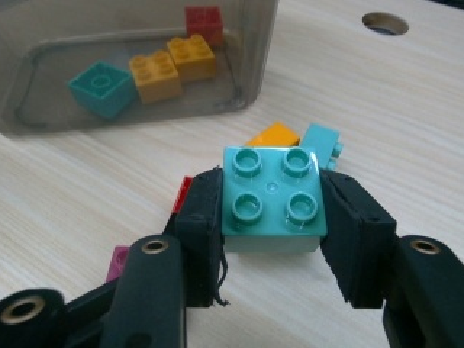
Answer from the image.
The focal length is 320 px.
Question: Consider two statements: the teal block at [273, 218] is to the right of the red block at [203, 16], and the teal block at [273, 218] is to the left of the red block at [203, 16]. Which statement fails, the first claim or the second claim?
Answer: The second claim.

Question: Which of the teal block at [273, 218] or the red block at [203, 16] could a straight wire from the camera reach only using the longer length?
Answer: The red block.

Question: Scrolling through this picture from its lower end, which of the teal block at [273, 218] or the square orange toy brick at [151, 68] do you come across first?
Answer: The teal block.

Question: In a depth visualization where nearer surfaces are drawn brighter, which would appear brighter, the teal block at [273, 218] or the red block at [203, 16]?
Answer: The teal block.

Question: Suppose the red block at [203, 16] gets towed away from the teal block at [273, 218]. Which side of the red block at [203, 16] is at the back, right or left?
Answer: Right.

